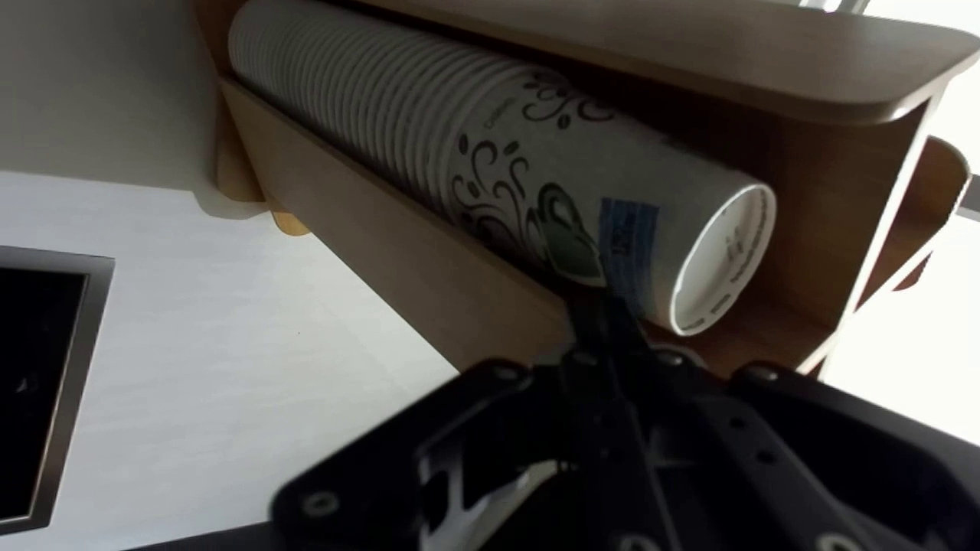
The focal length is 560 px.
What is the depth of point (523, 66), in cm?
24.4
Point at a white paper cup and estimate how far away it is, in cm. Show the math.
Pixel: (579, 192)
Endpoints: (462, 128), (748, 278)
Apparent size = sqrt((748 - 462)^2 + (278 - 128)^2) = 323 px
Actual size: about 12.6 cm
Distance = focal length * actual size / apparent size = 560 * 12.6 / 323 = 21.8 cm
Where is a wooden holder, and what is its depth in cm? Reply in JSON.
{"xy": [726, 75], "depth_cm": 16.8}
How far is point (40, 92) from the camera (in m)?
0.39
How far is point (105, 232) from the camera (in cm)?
45.6
